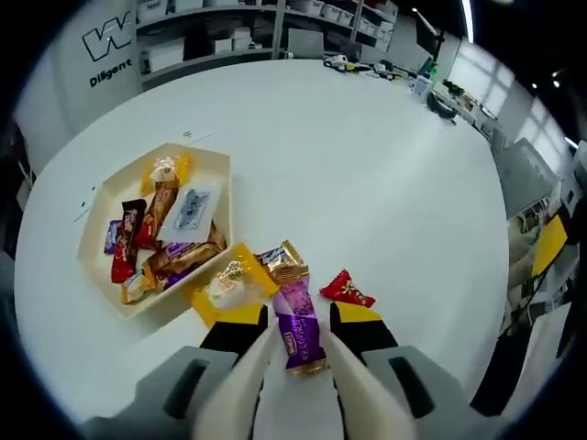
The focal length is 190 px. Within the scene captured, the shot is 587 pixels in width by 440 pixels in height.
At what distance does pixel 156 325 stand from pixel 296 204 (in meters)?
0.190

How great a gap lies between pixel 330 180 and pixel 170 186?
0.195m

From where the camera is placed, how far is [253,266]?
0.156 meters

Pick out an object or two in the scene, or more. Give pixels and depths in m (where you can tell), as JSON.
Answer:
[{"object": "purple wrapped candy", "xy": [299, 323], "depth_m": 0.127}, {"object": "cream tray", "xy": [117, 188]}, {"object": "yellow packet", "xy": [225, 282], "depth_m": 0.135}, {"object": "red candy", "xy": [346, 291], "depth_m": 0.152}, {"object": "gold-brown candy", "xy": [282, 261], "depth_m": 0.165}]

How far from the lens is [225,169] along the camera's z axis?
19.8cm

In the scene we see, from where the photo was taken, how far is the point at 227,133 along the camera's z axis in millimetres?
281

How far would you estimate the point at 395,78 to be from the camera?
0.870m

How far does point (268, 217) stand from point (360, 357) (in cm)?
16.0

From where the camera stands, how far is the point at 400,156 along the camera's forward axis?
1.005ft

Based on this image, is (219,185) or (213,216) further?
(219,185)

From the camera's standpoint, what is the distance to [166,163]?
0.189 metres

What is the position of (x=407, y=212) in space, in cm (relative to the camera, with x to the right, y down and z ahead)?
(14.6, -0.9, 22.7)

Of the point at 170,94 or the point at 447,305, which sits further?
the point at 170,94

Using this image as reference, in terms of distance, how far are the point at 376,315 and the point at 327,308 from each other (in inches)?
2.96

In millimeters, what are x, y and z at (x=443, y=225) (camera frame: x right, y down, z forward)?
(213, 10, 223)

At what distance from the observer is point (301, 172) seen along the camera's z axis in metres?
0.241

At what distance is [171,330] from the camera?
12.0cm
